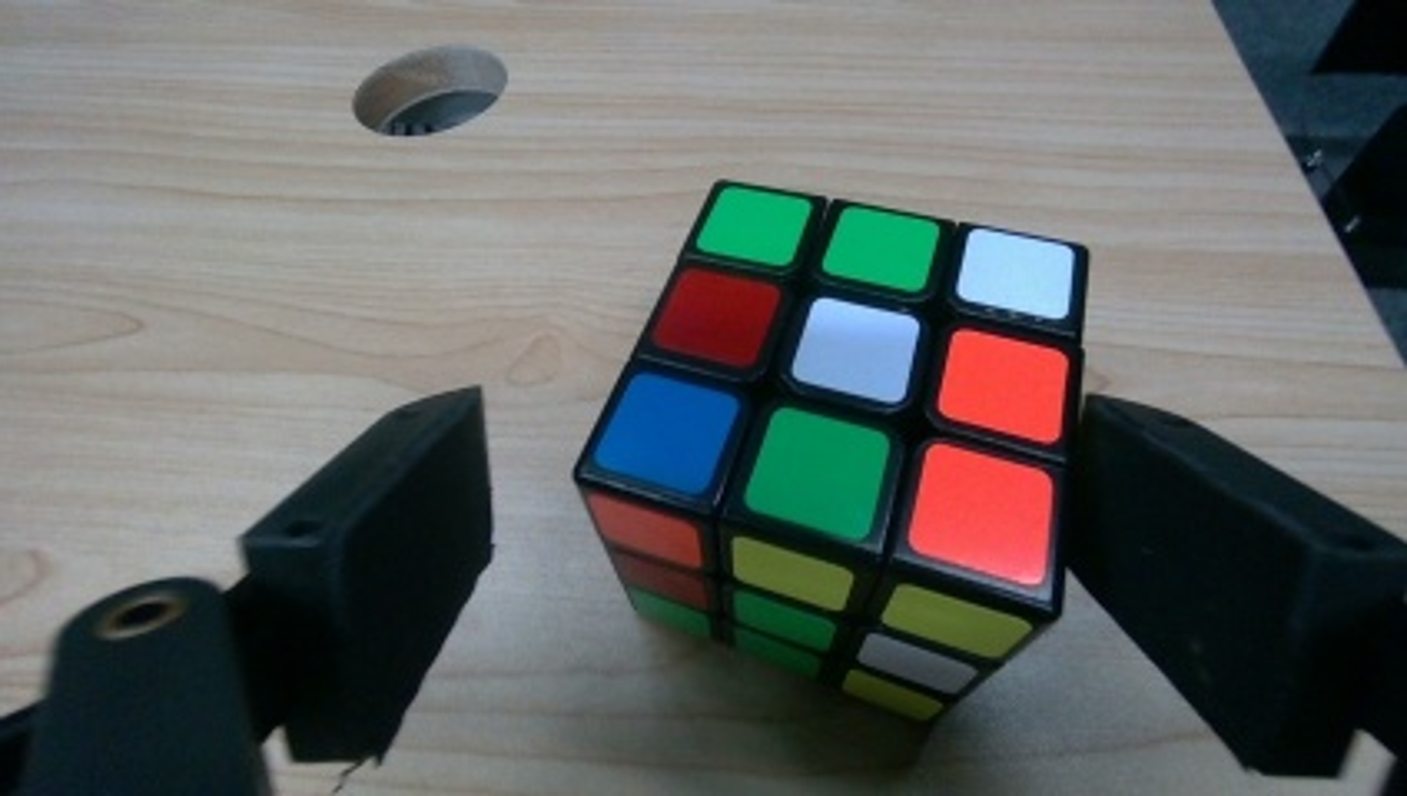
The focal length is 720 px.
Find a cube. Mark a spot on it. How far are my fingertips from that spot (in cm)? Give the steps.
Where the fingertips would meet: pixel (759, 439), depth ≈ 11.2 cm
Cube: pixel (824, 462), depth ≈ 7.4 cm
Forward = object depth − fingertip depth = 7.4 − 11.2 = -3.8 cm
Right of the fingertips ≈ 0.4 cm
Down from the fingertips ≈ 0.0 cm
Straight-line distance = √(forward² + right² + down²) = √((-3.8)² + 0.4² + 0.0²) = 3.8 cm
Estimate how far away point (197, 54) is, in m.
0.254
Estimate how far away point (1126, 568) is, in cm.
8.3
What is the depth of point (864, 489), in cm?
7.2
